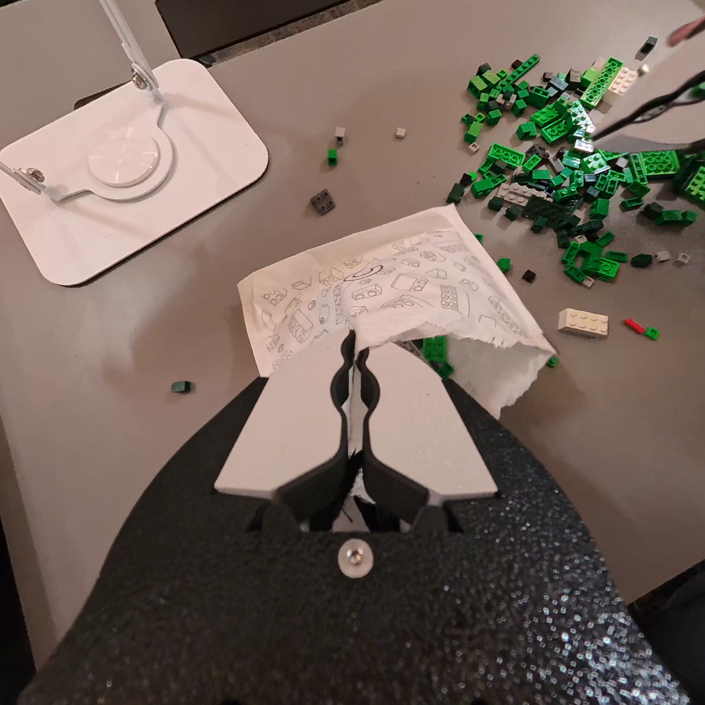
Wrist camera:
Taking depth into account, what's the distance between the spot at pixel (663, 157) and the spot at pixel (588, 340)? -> roughly 19.5 cm
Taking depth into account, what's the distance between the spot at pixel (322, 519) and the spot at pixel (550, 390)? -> roughly 20.5 cm
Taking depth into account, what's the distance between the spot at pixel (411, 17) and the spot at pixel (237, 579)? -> roughly 48.0 cm
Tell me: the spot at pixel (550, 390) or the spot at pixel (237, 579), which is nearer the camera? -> the spot at pixel (237, 579)
